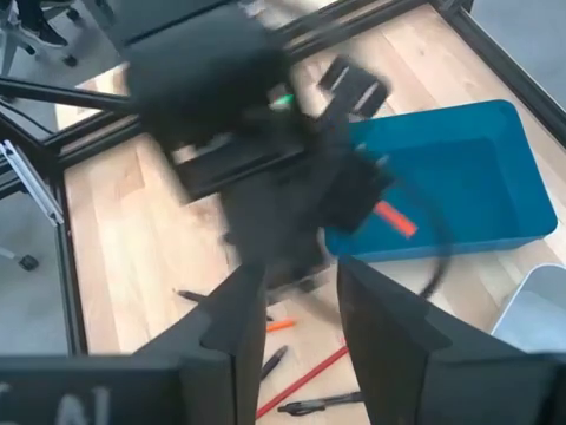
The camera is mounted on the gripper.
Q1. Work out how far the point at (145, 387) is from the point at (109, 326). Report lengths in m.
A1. Estimated: 0.584 metres.

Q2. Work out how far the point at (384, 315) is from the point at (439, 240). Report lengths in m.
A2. Estimated: 0.471 metres.

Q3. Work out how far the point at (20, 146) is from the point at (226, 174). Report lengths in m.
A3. Estimated: 0.564 metres.

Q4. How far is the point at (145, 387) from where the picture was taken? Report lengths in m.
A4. About 0.034 metres.

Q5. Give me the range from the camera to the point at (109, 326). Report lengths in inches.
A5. That's 21.5 inches.

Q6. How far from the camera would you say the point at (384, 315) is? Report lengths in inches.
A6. About 3.0 inches from the camera.

